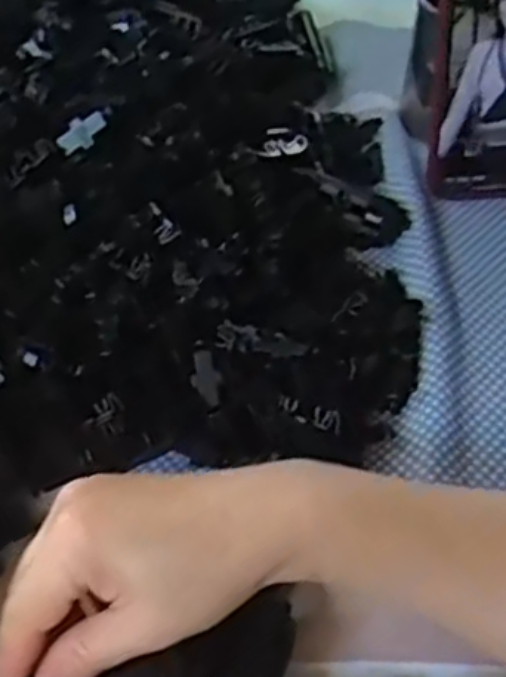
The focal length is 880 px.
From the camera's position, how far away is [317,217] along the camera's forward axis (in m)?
0.512

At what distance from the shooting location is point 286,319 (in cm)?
43.8

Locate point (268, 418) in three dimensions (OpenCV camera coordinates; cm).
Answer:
(0.7, 3.8, 41.1)

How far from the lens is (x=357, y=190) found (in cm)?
54.3

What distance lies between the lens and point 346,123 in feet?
1.955

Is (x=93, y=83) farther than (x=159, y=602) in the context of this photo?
Yes

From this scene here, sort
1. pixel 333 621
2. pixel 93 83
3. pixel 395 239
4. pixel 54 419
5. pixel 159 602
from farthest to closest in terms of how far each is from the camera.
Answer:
pixel 395 239 > pixel 93 83 > pixel 54 419 > pixel 333 621 > pixel 159 602

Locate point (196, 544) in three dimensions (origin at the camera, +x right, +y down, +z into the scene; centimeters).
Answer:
(-1.9, 7.0, 29.6)

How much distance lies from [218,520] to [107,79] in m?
0.259

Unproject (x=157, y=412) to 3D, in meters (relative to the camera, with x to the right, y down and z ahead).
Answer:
(-0.045, 0.035, 0.414)

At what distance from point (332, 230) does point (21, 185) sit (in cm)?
17.9

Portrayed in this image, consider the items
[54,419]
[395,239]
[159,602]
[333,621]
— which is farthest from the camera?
[395,239]

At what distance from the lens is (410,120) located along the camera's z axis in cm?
61.5

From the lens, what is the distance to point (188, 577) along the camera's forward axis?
29.3cm

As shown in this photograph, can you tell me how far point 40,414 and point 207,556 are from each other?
14.3 centimetres

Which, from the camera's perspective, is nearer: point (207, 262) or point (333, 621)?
point (333, 621)

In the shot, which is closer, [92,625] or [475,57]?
[92,625]

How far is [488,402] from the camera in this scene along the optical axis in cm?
44.2

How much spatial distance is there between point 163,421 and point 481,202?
0.866 ft

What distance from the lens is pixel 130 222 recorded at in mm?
420

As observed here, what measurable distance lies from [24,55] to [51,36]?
0.092 feet

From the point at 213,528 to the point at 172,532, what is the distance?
0.014 meters

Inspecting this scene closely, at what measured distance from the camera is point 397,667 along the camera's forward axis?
344 mm
